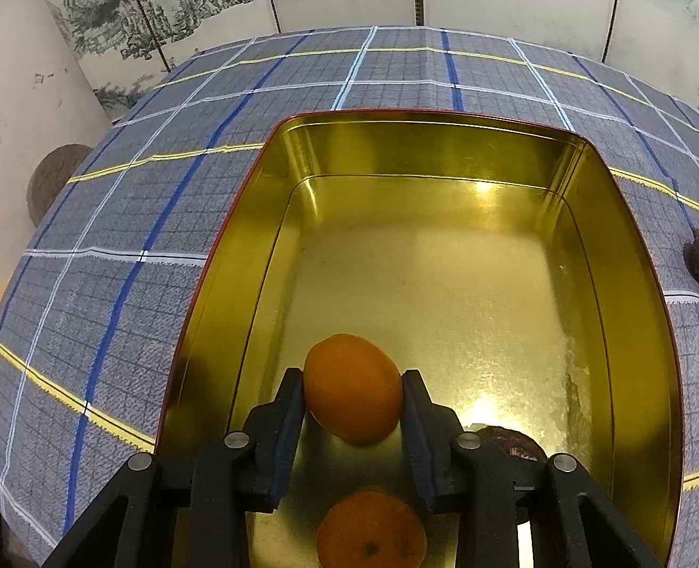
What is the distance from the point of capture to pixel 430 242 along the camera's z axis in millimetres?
165

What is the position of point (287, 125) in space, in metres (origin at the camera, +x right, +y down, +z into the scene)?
(-0.033, -0.084, 0.158)

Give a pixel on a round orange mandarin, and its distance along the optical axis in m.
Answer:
(353, 388), 0.098 m

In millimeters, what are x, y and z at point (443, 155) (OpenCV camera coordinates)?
(53, -73, 171)

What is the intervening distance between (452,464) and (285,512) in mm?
81

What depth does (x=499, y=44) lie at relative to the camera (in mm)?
330

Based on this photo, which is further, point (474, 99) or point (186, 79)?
point (186, 79)

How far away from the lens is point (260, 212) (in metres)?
0.152

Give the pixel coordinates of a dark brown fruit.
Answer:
(509, 442)

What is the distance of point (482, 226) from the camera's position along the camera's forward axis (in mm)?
167

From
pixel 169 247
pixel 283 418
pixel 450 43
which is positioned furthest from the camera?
pixel 450 43

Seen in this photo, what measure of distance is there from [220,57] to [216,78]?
11.3 cm

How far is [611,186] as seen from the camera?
4.57 inches

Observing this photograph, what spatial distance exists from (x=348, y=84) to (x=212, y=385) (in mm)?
287

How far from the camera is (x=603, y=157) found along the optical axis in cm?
19.3

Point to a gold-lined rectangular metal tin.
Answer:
(632, 230)

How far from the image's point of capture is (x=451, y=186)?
183 mm

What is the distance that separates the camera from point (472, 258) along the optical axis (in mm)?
158

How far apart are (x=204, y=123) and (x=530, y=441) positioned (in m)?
0.351

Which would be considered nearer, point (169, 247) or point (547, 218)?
point (547, 218)
